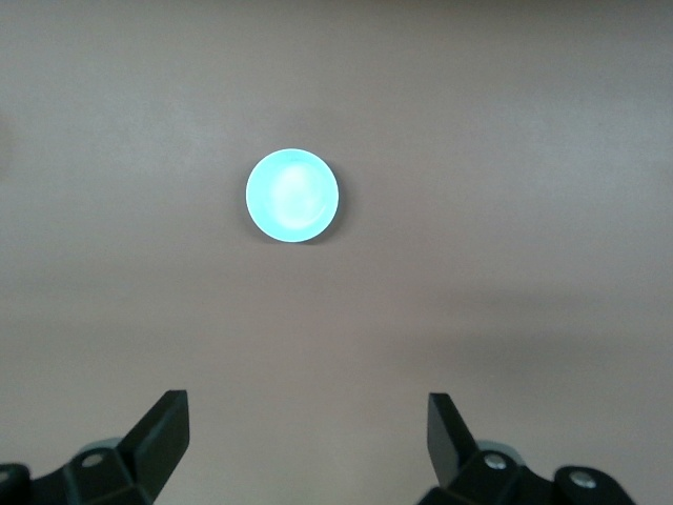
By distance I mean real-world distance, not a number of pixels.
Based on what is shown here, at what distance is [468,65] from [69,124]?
0.551 meters

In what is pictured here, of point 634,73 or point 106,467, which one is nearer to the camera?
point 106,467

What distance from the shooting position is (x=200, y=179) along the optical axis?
567 mm

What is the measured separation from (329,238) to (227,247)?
146 mm

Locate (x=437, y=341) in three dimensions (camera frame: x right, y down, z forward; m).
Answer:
(0.144, 0.127, 0.594)

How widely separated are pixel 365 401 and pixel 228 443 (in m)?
0.221

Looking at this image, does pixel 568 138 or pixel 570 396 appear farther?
pixel 570 396

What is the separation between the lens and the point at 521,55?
0.538 m

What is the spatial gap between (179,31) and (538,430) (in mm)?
770

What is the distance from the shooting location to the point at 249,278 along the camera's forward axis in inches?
23.05

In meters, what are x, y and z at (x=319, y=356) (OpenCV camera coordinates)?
(-0.030, 0.150, 0.600)

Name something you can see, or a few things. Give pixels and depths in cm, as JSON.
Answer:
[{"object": "blue bowl", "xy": [292, 196], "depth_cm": 56.1}]

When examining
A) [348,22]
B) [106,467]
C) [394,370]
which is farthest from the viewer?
[394,370]

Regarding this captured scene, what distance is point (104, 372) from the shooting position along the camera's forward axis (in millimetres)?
609

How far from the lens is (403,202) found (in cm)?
56.7

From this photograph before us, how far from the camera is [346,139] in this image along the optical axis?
1.827ft

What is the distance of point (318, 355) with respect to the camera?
0.600 meters

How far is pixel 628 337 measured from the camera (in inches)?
23.20
